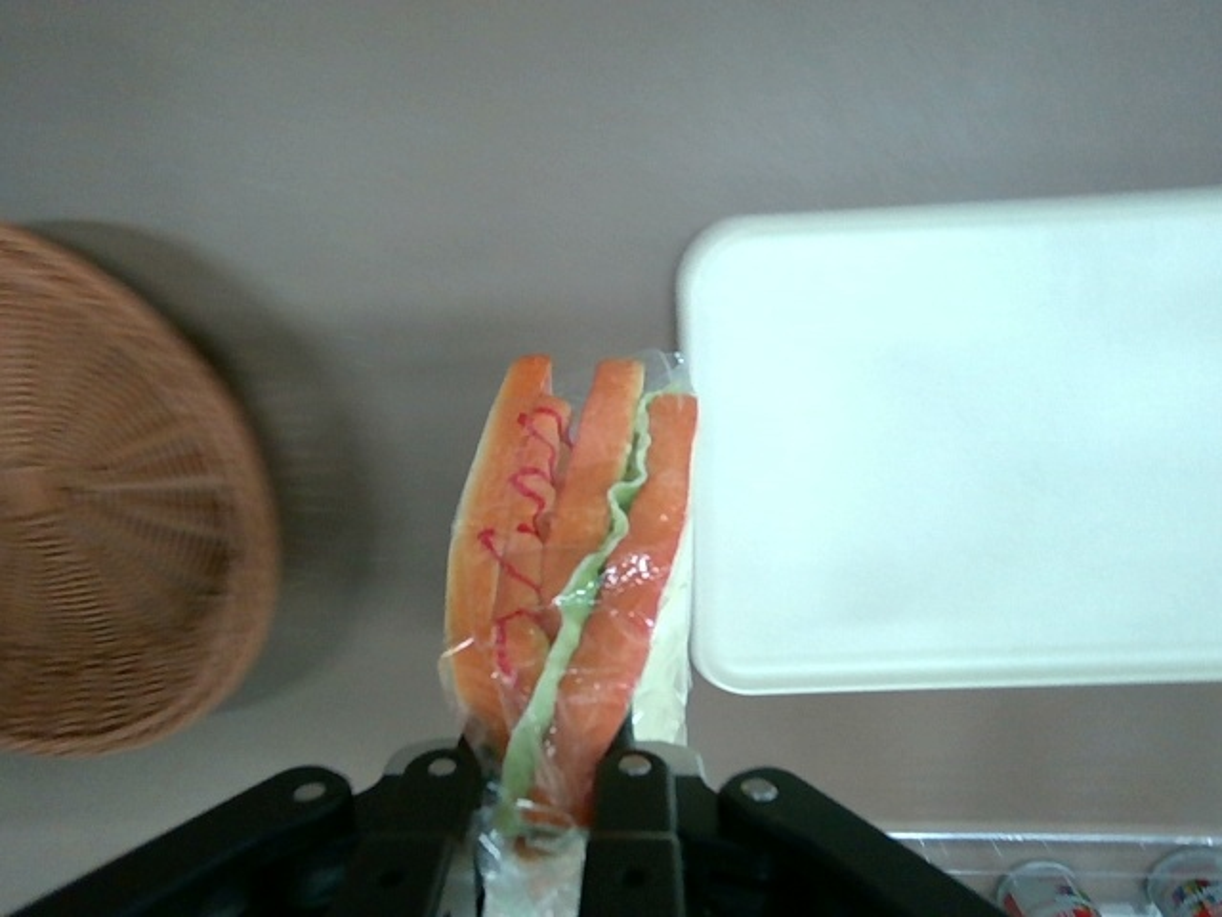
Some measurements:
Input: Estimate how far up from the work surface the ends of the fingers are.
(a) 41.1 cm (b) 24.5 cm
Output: b
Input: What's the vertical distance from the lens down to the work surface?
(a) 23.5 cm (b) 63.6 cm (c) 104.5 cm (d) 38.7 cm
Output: d
